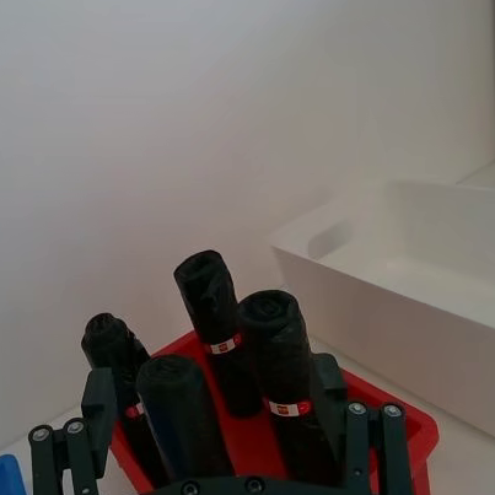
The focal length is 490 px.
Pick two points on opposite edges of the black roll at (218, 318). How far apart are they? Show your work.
Real span ≈ 15.2 cm
Opposite edges: (194, 254), (255, 412)
Span in the image = √((255 - 194)² + (412 - 254)²) = 169 px
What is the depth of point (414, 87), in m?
0.722
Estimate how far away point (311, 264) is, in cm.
45.4
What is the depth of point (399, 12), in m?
0.683
